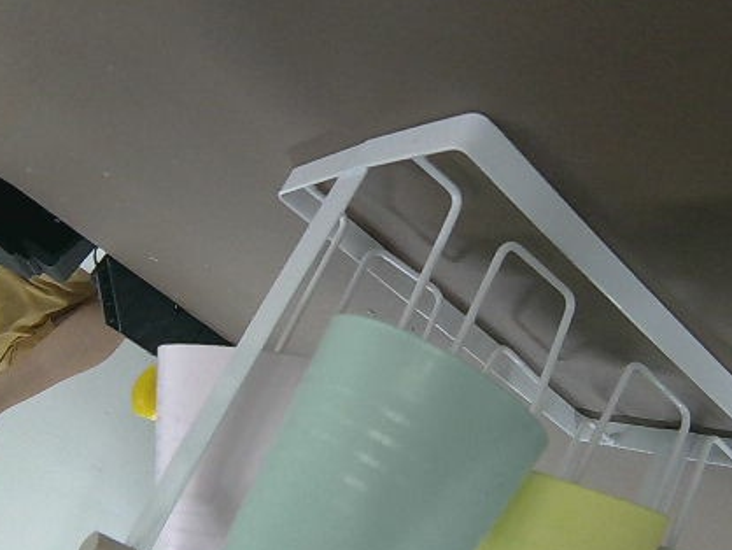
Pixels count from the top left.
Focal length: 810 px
Question: Please report the distance between the lens and the spot at pixel (508, 433).
[1] 0.139 m
[2] 0.216 m
Answer: [2]

Question: From where the camera is, is the spot at pixel (356, 498) the more distant one compared to the spot at pixel (74, 293)?
[1] No
[2] Yes
Answer: [1]

Question: The spot at pixel (151, 226) vs the spot at pixel (253, 407), which is nearer the lens?
[1] the spot at pixel (151, 226)
[2] the spot at pixel (253, 407)
Answer: [2]

Question: How far away from the viewer does the spot at pixel (450, 109) sit?
[1] 0.131 m
[2] 0.263 m
Answer: [2]

Question: What depth would a depth sensor at the camera report for the spot at pixel (710, 449)?
[1] 0.351 m
[2] 0.074 m
[3] 0.161 m
[4] 0.766 m
Answer: [1]

Question: What is the true 3D distance from the spot at pixel (151, 226) to the spot at pixel (253, 407)?
[1] 0.071 m
[2] 0.141 m
[3] 0.279 m
[4] 0.036 m
Answer: [3]

